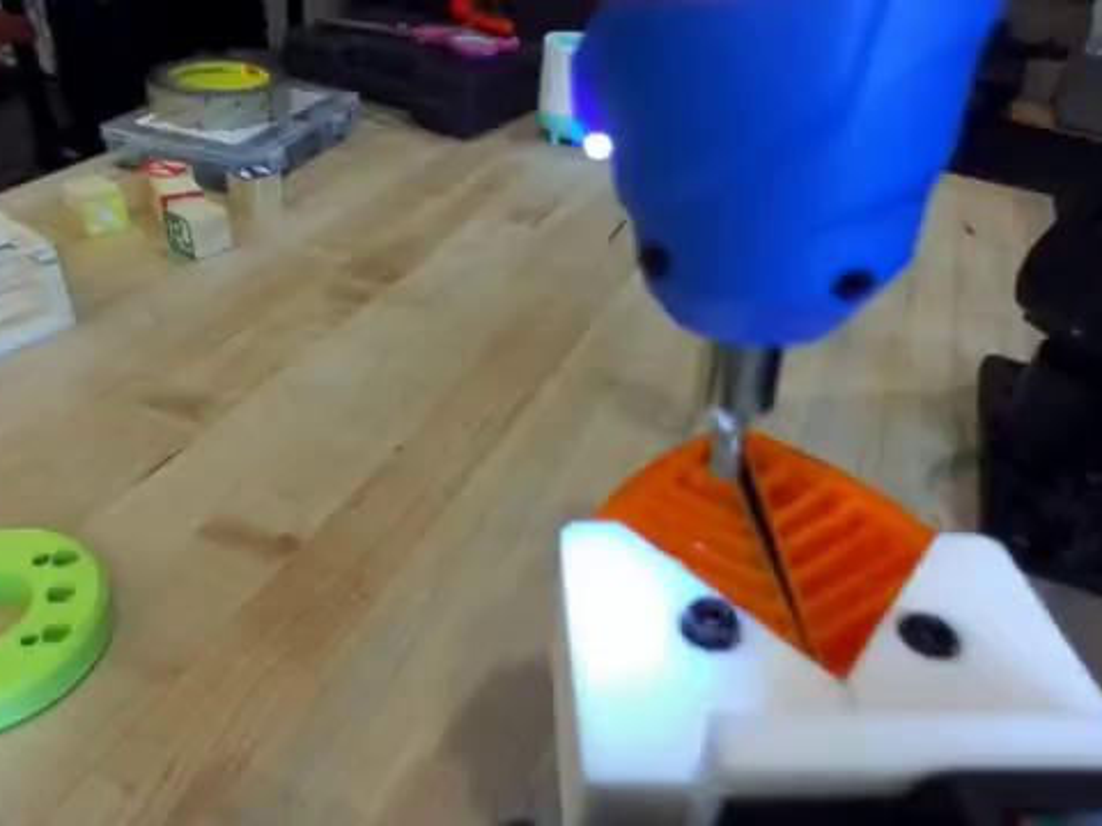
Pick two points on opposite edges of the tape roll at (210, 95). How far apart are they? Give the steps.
Real span ~ 9.8 cm
Edge pixels: (148, 95), (274, 95)
Apparent span = 274 - 148 = 126 px
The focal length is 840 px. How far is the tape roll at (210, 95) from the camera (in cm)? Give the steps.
Depth = focal length * real span / apparent span = 840 * 9.8 / 126 = 65.3 cm
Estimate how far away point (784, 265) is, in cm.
9.3
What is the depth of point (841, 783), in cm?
9.2
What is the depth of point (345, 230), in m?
0.63
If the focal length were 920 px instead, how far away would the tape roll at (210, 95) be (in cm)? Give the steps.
Depth = focal length * real span / apparent span = 920 * 9.8 / 126 = 71.6 cm
